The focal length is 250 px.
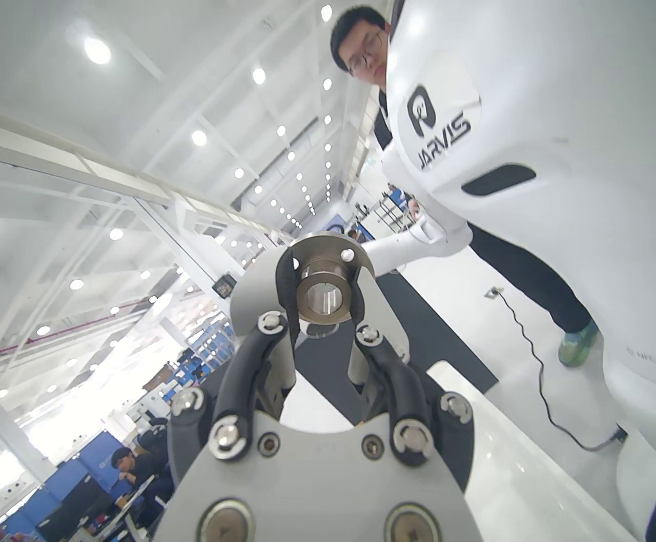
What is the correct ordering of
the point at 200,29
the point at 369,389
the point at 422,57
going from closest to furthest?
the point at 369,389, the point at 422,57, the point at 200,29

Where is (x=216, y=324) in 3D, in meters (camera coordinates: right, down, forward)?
(-2.584, 1.251, 6.112)

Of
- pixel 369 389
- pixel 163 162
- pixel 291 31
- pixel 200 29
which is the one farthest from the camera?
pixel 163 162

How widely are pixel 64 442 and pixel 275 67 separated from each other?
963.1cm

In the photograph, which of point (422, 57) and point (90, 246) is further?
point (90, 246)

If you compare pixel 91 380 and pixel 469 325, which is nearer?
pixel 469 325

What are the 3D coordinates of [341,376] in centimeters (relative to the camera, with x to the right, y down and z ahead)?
(11.5, 54.4, 130.2)

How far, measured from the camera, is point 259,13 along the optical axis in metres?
3.58

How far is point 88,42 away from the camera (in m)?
2.66

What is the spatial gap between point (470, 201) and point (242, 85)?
5688 mm

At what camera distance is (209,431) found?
69 millimetres

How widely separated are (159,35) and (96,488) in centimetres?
532.5

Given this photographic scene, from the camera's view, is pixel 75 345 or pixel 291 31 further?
pixel 75 345

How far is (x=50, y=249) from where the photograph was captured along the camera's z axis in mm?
4158

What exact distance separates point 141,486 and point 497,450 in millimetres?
3372

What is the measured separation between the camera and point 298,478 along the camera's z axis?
5.3cm

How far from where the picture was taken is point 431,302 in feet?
8.77

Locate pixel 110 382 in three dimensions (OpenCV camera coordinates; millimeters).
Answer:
(-5383, 2777, 6010)

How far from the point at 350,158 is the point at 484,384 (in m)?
7.15

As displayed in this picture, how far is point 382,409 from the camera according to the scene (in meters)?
0.07

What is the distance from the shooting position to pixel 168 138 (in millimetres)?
4410

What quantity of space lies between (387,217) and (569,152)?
668.9 centimetres

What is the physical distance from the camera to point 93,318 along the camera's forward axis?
20.227ft
